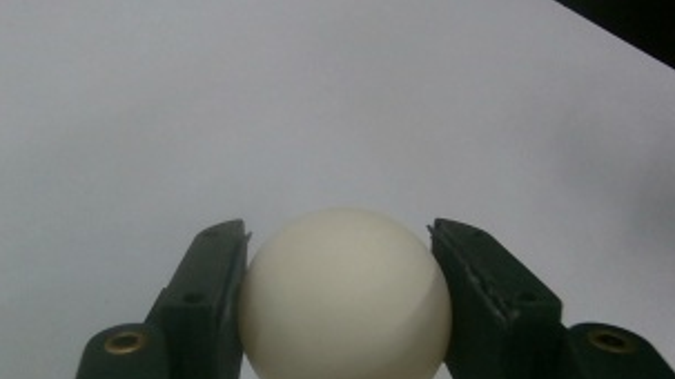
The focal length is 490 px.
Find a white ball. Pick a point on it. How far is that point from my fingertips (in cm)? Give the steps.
Where the fingertips would meet: at (333, 262), depth ~ 11.4 cm
White ball: at (346, 319), depth ~ 6.8 cm
Ahead = object depth - fingertip depth = 6.8 - 11.4 = -4.6 cm
Right of the fingertips ~ -0.2 cm
Down from the fingertips ~ 0.5 cm
Straight-line distance = sqrt(ahead**2 + right**2 + down**2) = sqrt((-4.6)**2 + (-0.2)**2 + 0.5**2) = 4.6 cm
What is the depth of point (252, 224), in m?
0.21
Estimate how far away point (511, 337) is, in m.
0.07
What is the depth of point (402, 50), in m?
0.31
